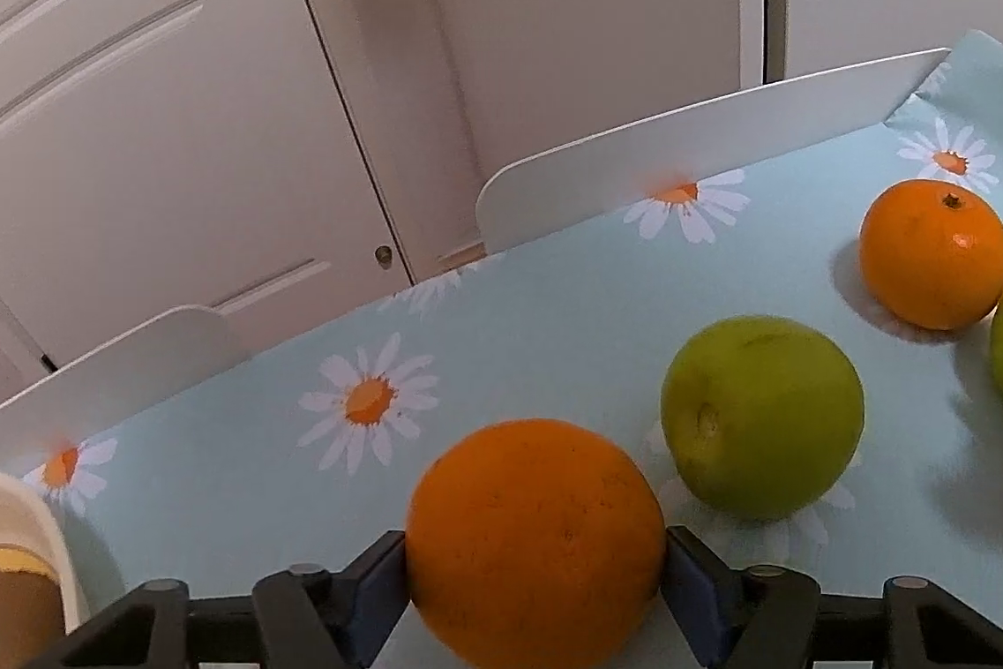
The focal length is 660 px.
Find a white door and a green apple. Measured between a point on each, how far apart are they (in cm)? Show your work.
White door: at (105, 75), depth ≈ 77.8 cm
Green apple: at (763, 414), depth ≈ 14.7 cm
Offset in the image plane ≈ 88.9 cm
Depth offset = 77.8 − 14.7 = 63.1 cm
Total distance = √(offset in the image plane² + depth offset²) = √(88.9² + 63.1²) = 109.0 cm
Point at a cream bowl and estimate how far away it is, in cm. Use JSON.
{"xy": [31, 503], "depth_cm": 17.6}
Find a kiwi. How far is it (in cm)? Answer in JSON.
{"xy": [11, 629], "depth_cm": 13.8}
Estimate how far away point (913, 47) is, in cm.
35.7
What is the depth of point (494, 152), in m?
1.02
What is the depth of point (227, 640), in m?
0.09
